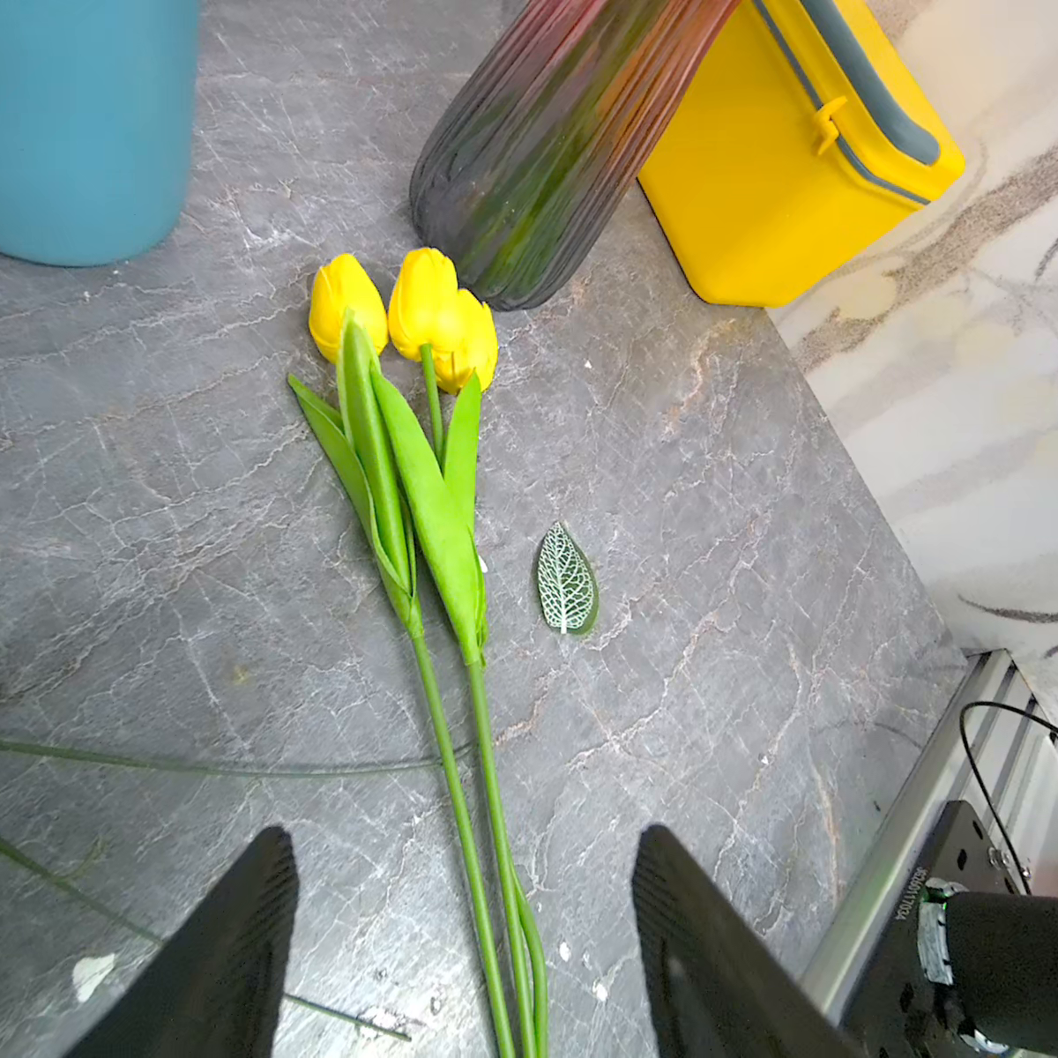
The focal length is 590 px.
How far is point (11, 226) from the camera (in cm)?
19.3
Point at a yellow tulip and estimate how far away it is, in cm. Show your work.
Position in the image: (346, 299)
Edge pixels: (309, 313), (382, 301)
Span in the image = √((382 - 309)² + (313 - 301)²) = 74 px
Actual span ≈ 3.1 cm
Depth = focal length × actual span / span in the image = 590 × 3.1 / 74 = 24.7 cm
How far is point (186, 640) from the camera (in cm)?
19.4
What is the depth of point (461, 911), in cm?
20.8
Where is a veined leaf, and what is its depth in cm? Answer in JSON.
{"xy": [563, 567], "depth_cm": 29.0}
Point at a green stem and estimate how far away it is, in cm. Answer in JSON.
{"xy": [422, 655], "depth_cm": 22.7}
